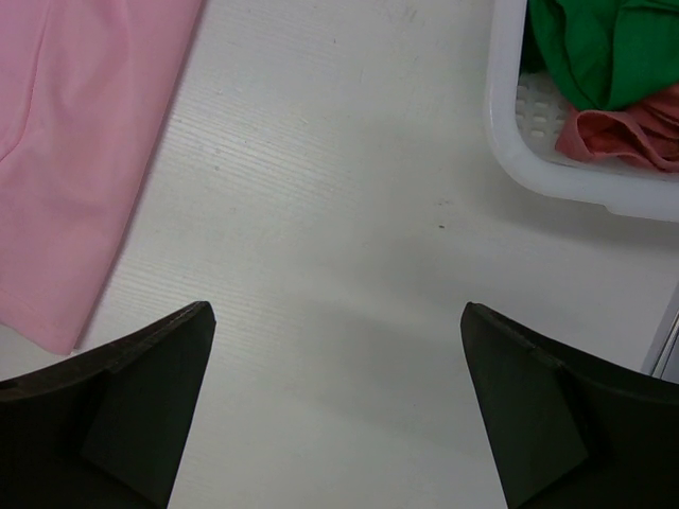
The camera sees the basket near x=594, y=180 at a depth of 7.1 inches.
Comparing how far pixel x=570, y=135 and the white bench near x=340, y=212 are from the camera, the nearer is pixel x=570, y=135.
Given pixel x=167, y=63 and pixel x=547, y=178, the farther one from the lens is pixel x=167, y=63.
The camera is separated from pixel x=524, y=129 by 10.8 inches.
